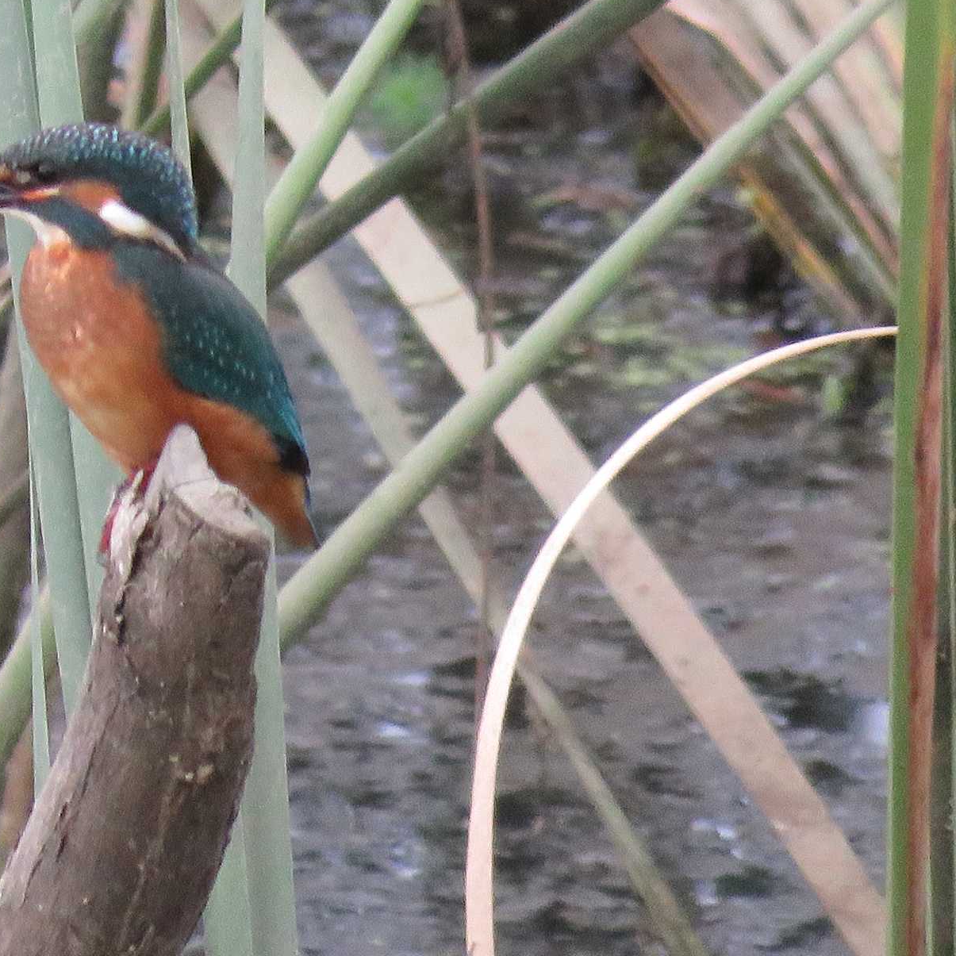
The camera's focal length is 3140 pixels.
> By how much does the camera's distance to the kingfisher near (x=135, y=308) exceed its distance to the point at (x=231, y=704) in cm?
20.6 cm
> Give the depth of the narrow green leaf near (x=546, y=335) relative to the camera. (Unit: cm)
70.9 cm
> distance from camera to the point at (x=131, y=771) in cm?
52.8 cm
